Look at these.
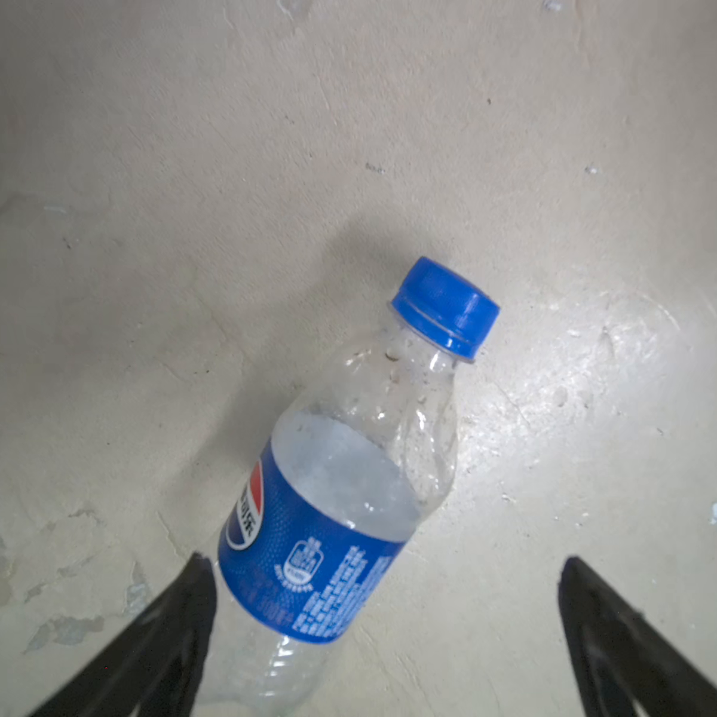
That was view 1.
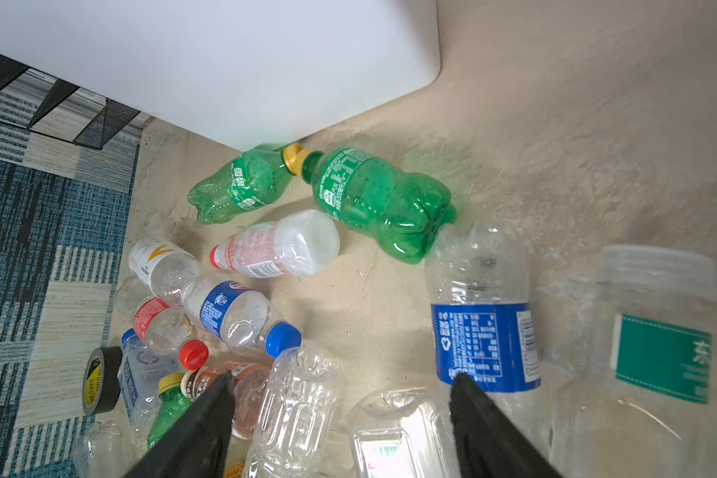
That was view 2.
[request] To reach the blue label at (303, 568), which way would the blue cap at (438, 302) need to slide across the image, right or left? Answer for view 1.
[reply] left
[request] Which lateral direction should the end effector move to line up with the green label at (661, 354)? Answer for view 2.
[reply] right
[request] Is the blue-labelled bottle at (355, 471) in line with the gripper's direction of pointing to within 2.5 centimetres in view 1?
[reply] yes
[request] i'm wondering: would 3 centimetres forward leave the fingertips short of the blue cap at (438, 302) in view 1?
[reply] yes
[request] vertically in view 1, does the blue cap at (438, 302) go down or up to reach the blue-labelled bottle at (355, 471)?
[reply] down
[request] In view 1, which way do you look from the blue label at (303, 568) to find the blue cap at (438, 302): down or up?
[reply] up
